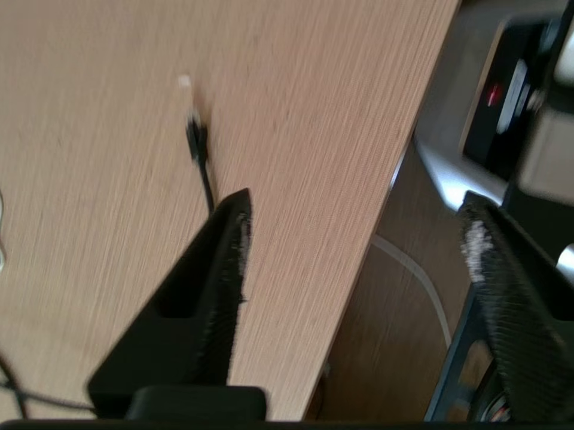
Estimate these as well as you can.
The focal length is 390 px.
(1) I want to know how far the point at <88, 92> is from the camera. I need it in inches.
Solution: 14.0
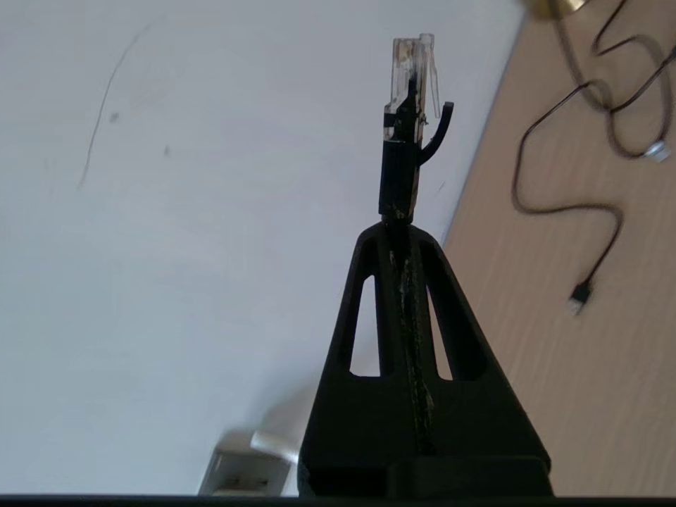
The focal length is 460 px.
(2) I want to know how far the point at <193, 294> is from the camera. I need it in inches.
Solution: 17.1
